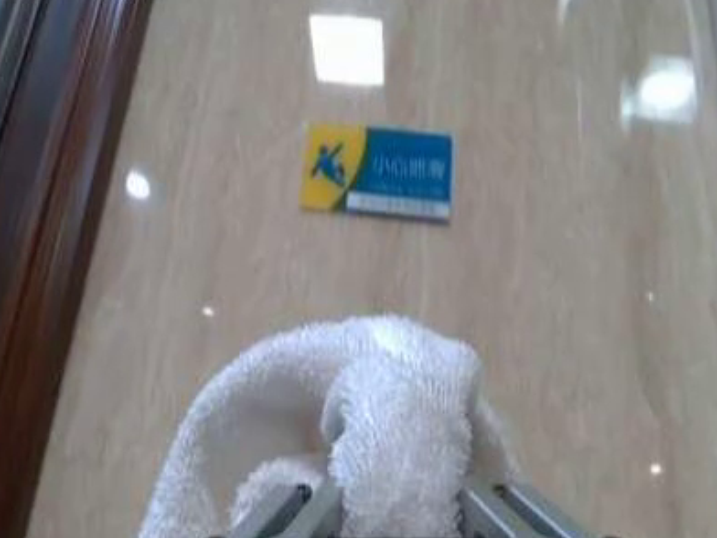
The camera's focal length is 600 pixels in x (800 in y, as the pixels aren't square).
Query: Is the surface at 121,271 less than 85 centimetres out from the lens?
Options: Yes | No
Result: Yes
Query: Is the surface at 646,224 less than 20 centimetres out from the lens?
Options: No | Yes
Result: No
Query: Is the surface at 192,306 less than 20 centimetres out from the lens?
Options: Yes | No
Result: No
Query: Is the cloth seen at 366,414 less than 10 centimetres out from the lens?
Options: No | Yes
Result: No
Query: Is the surface at 22,63 less than 49 centimetres out from the lens?
Options: Yes | No
Result: No
Query: Is the surface at 441,242 less than 60 centimetres out from the lens?
Options: Yes | No
Result: Yes
Query: Could you estimate how far the surface at 542,15 is from the camera?
Options: 17 centimetres | 98 centimetres | 30 centimetres | 54 centimetres
Result: 54 centimetres
